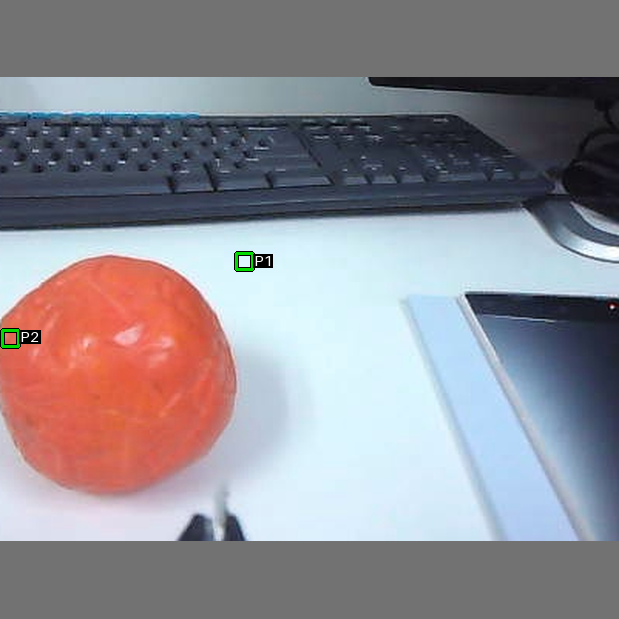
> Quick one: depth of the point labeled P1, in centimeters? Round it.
~37 cm
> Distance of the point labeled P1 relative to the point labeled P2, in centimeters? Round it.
~17 cm
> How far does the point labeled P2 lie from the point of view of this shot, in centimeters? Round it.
~21 cm
